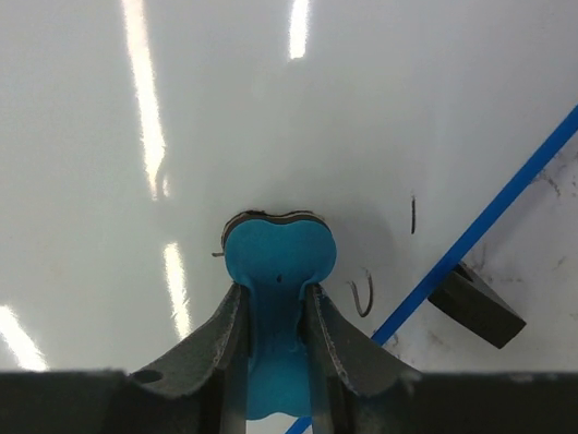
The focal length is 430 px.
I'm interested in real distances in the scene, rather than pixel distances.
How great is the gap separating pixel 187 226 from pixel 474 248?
0.379ft

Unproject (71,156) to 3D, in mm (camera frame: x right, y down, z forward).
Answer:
(-81, -23, 159)

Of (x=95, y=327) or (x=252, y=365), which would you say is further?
(x=95, y=327)

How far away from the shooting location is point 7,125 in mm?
157

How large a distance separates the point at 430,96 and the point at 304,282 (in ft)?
0.26

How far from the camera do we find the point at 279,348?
0.14 m

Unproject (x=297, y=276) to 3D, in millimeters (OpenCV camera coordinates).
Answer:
(3, 19, 137)

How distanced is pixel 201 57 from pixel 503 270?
13.8 centimetres

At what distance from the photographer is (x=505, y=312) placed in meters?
0.15

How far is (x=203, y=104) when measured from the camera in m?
0.15

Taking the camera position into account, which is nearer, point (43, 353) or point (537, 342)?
point (537, 342)

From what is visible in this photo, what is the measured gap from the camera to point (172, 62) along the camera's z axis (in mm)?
150

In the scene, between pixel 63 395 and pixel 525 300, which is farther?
pixel 525 300

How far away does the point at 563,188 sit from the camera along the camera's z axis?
158 millimetres

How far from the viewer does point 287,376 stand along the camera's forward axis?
0.461 feet

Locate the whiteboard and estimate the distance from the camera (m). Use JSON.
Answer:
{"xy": [266, 101], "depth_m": 0.153}

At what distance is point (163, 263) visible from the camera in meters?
0.17

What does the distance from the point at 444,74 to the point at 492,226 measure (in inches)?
2.48
